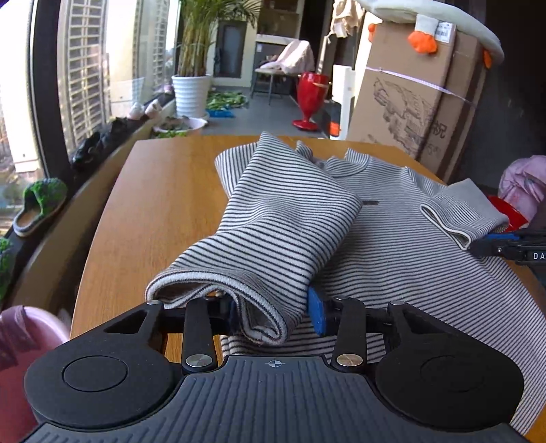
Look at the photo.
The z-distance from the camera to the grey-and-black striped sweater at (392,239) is 221 millimetres.
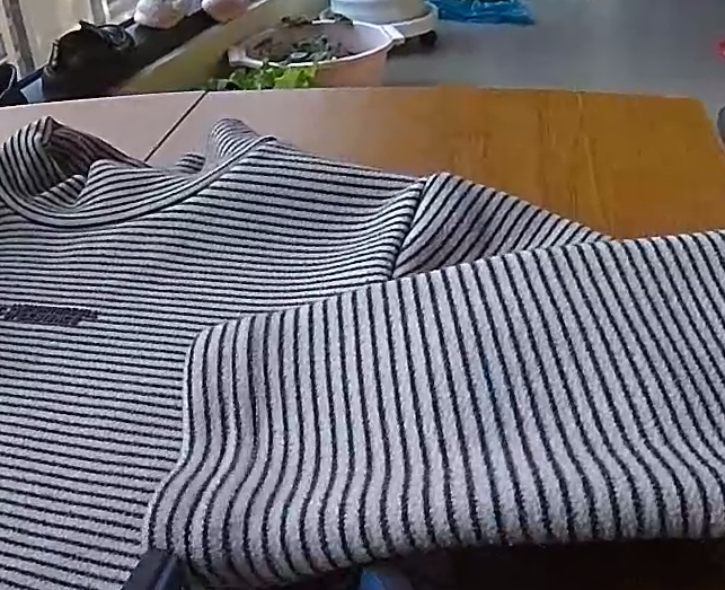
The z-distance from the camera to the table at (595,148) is 359 millimetres.
